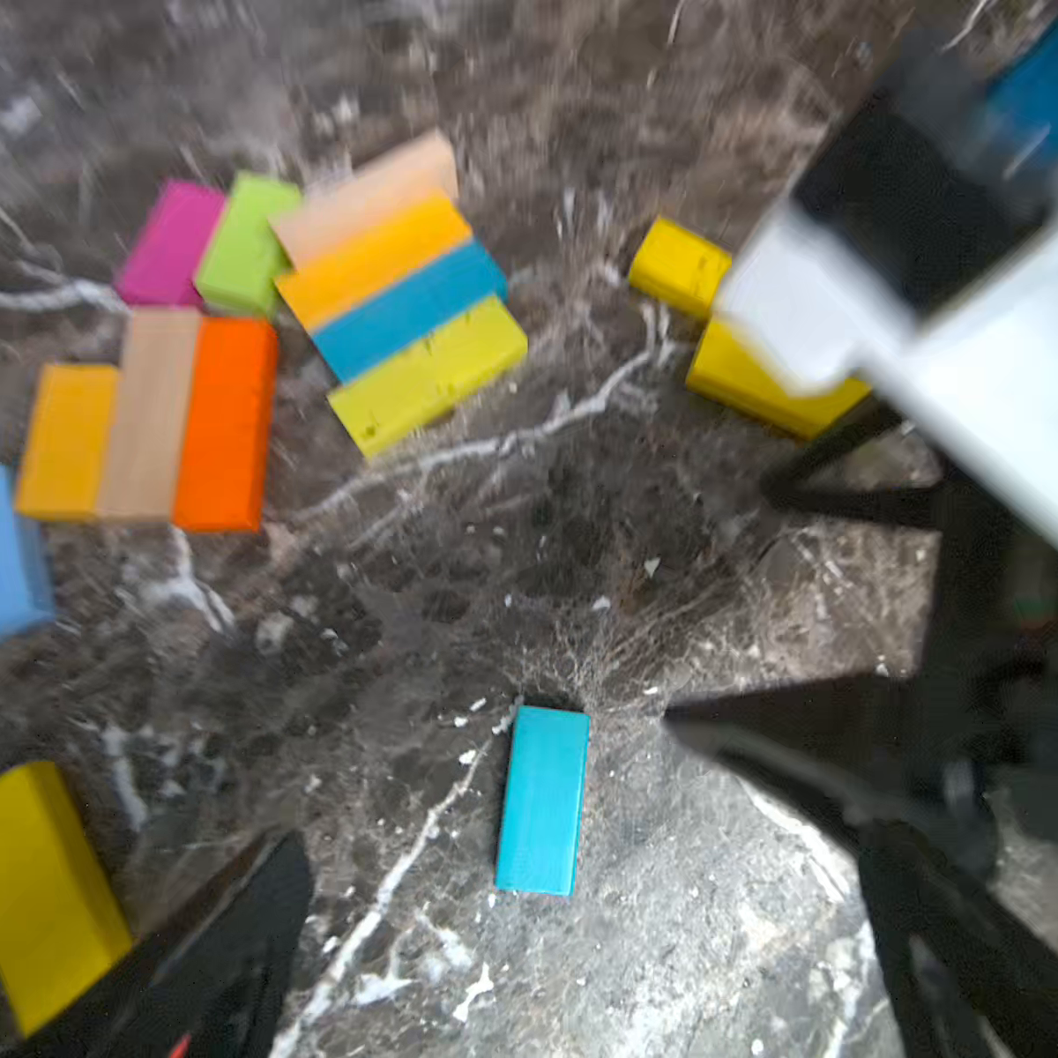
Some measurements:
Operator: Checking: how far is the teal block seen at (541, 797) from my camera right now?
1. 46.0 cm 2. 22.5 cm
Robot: 2.
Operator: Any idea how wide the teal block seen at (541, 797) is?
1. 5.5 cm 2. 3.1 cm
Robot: 2.
